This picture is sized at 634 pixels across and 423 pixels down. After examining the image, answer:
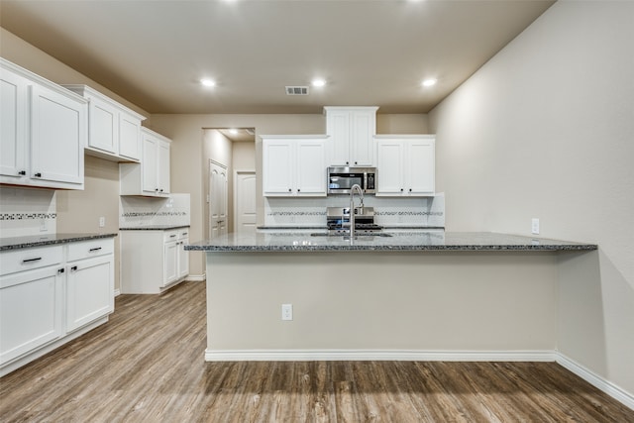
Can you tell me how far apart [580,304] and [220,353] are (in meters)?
2.64

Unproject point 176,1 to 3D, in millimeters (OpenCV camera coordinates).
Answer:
(-1060, -1589, 2238)

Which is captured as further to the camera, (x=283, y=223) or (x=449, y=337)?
(x=283, y=223)

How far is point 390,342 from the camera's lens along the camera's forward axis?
230 centimetres

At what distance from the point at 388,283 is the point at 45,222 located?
3.33 m

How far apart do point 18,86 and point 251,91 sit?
2241 millimetres

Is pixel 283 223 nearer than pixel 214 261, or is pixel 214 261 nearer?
pixel 214 261

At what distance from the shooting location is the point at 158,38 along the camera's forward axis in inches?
106

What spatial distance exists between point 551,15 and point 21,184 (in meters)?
4.42

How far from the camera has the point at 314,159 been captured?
4.47 m

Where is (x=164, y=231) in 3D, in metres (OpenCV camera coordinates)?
(-2.13, 0.28, 4.15)

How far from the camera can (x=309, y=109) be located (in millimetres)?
4602

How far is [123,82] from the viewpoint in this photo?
3643mm

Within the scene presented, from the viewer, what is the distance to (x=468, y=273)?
229 cm

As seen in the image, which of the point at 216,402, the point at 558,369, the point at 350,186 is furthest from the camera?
the point at 350,186

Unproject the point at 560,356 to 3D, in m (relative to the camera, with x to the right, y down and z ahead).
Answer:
(1.83, 1.09, 2.23)

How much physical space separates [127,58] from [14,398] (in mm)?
3013

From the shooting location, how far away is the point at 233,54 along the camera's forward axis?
2990 mm

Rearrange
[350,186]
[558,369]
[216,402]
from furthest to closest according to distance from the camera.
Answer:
[350,186] → [558,369] → [216,402]

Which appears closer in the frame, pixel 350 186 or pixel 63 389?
pixel 63 389

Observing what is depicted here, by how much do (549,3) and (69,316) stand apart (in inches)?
183

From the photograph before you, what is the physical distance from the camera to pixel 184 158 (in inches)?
191

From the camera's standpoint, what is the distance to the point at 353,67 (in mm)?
3266
